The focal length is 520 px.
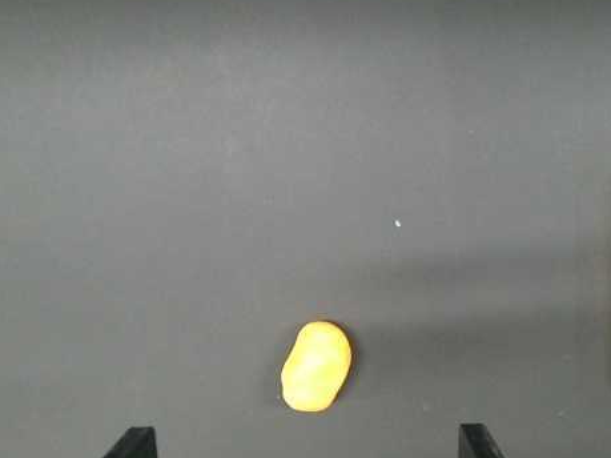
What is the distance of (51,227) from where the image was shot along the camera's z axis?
0.545m

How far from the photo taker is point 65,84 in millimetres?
527

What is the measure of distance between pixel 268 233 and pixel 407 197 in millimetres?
145

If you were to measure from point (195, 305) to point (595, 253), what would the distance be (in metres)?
0.414

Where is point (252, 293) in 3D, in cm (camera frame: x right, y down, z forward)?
(-5.4, 6.7, 53.7)

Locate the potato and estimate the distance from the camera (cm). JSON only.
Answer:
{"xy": [316, 366], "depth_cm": 49.2}

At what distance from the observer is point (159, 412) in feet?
1.837

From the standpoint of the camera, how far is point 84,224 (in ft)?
1.778

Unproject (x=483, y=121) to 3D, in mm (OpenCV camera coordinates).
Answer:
(174, -104, 497)

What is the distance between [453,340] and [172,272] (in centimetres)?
30.0

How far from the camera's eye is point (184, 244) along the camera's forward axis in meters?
0.536

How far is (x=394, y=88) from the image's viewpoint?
501mm

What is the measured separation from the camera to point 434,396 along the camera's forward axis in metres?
0.533

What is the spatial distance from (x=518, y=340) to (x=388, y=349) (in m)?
0.137

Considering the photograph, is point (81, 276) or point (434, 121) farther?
point (81, 276)

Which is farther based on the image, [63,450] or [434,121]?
[63,450]

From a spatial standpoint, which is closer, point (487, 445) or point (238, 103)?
point (487, 445)

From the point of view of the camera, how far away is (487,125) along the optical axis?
1.631ft
